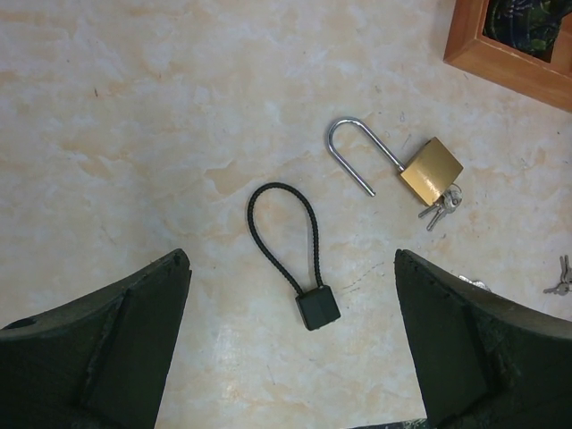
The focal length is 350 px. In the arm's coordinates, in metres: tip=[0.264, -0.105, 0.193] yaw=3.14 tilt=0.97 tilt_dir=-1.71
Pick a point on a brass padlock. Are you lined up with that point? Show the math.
Brass padlock: at (433, 169)
Where the gripper would land if it went straight down: (257, 253)
Gap right in the picture ≈ 0.173 m
Gap up in the picture ≈ 0.081 m
Picture right, in the arm's axes = (cos(yaw), sin(yaw)) = (cos(3.14), sin(3.14)) = (-1.000, 0.002)
Picture up, in the arm's axes = (-sin(yaw), cos(yaw)) = (-0.002, -1.000)
Move = gap right × picture right + gap up × picture up = 0.173 × (-1.000, 0.002) + 0.081 × (-0.002, -1.000) = (-0.173, -0.081) m
Target = tip + move = (0.264, -0.105) + (-0.173, -0.081) = (0.091, -0.186) m
Length of the move = √((-0.173)² + (-0.081)²) = 0.191 m
Lined up (within 0.02 m)? 0.191 ≥ 0.02, so no
